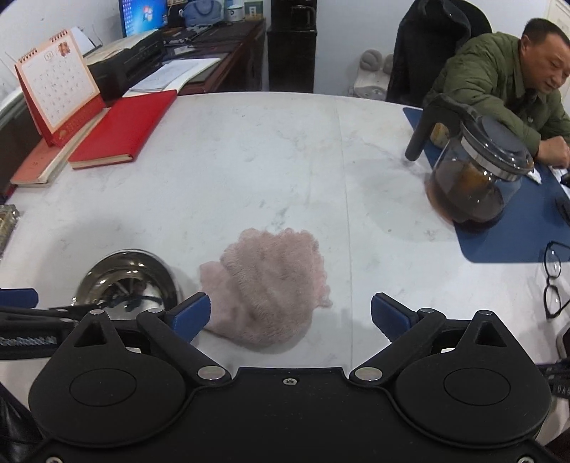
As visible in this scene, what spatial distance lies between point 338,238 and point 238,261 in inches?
5.19

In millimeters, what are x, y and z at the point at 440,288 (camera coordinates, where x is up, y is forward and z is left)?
(-60, 267, -174)

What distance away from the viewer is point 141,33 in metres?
0.701

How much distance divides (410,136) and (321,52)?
1.529 m

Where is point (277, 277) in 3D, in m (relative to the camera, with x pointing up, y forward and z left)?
(-0.036, 0.230, 0.010)

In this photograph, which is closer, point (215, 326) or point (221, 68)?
point (215, 326)

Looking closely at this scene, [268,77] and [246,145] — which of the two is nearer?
[246,145]

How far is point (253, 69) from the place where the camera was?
148.9 centimetres

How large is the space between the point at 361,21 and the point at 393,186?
1.708m

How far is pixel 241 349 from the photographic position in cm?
23.5

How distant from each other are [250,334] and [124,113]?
21.60 inches

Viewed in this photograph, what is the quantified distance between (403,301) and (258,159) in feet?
0.915

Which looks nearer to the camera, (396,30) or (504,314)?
(504,314)

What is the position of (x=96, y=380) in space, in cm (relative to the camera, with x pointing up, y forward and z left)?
(-3.5, 4.4, 4.7)

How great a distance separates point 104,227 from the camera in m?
0.317

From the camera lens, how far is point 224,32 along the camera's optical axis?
102.4 cm

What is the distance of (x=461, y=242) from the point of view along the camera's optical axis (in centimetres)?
30.1

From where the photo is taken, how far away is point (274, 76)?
154.1cm

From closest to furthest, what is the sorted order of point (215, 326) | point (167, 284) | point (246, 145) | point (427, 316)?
point (427, 316) < point (167, 284) < point (215, 326) < point (246, 145)

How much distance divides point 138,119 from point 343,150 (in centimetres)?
41.3

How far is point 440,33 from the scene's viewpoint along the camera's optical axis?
0.730 m

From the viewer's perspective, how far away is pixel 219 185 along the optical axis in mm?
355

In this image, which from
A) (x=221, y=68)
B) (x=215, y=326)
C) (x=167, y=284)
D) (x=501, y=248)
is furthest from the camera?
(x=221, y=68)
